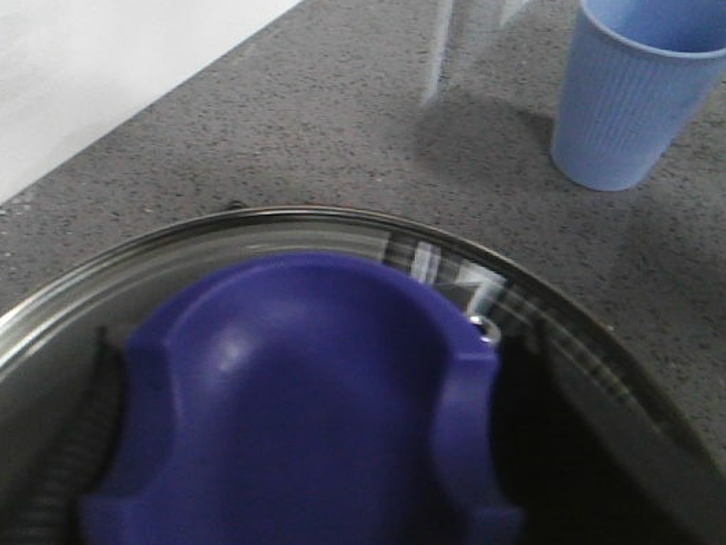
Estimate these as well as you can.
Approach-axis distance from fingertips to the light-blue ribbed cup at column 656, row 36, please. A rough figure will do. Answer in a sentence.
Along the gripper's pointing direction, the light-blue ribbed cup at column 656, row 36 lies ahead of the fingertips by 29 centimeters.

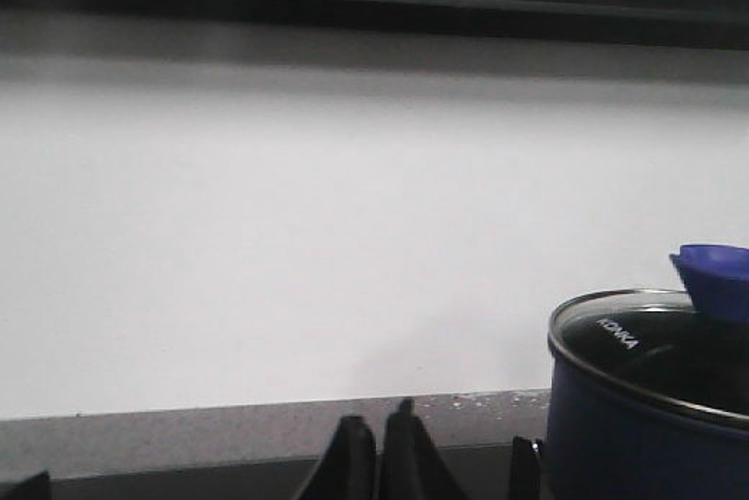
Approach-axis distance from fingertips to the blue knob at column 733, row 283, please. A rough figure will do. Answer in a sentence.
Along the gripper's pointing direction, the blue knob at column 733, row 283 lies ahead of the fingertips by 21 centimeters.

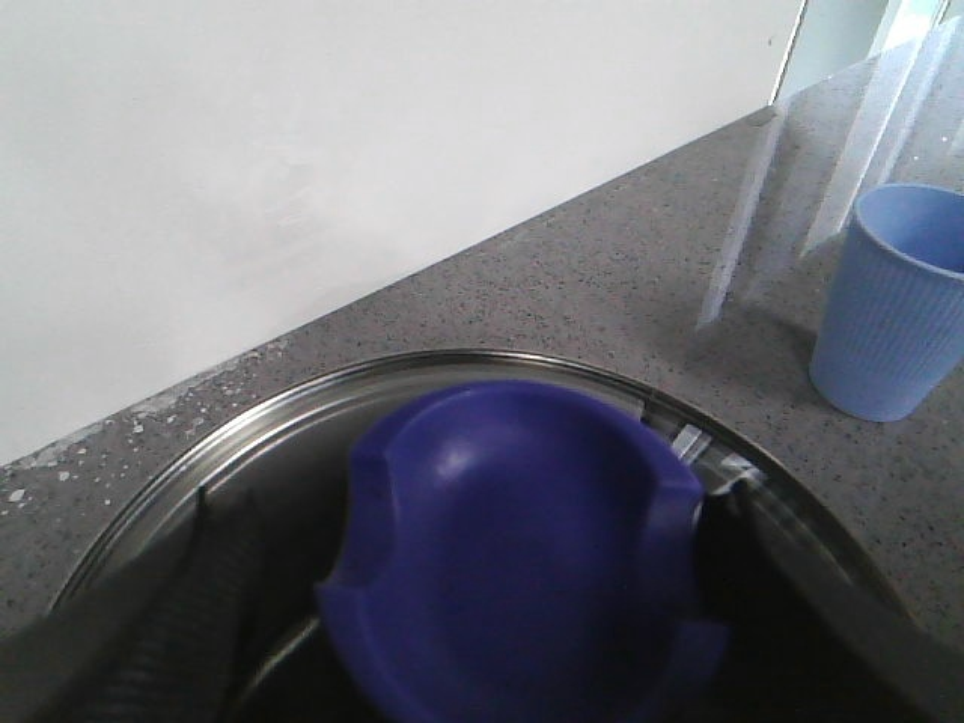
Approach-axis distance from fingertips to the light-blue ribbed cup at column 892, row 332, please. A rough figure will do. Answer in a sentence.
Along the gripper's pointing direction, the light-blue ribbed cup at column 892, row 332 lies ahead of the fingertips by 23 centimeters.

